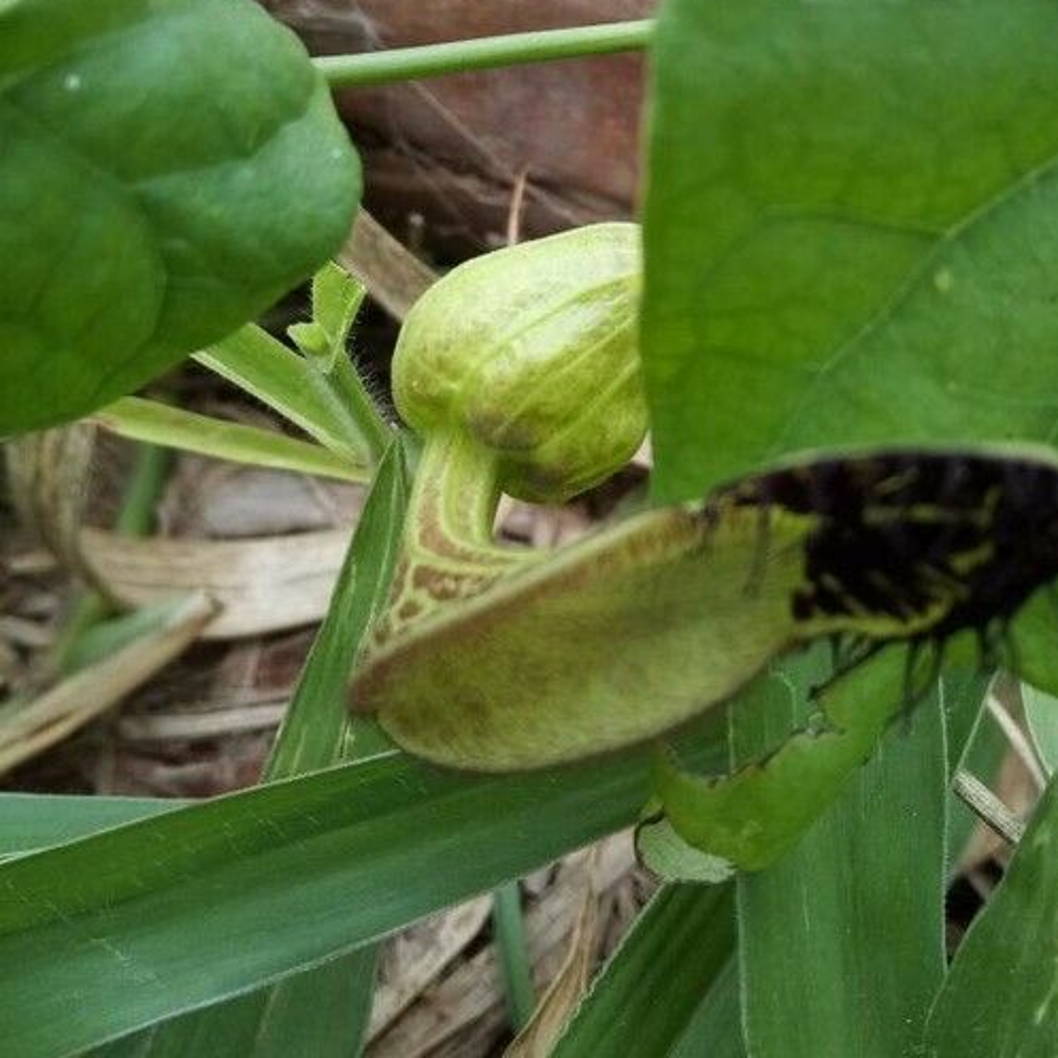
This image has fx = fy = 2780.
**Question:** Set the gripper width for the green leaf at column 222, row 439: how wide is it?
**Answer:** About 3 mm.

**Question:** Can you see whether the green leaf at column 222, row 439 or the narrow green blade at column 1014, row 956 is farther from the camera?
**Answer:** The green leaf.

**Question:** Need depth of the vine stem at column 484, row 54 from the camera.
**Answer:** About 176 mm.

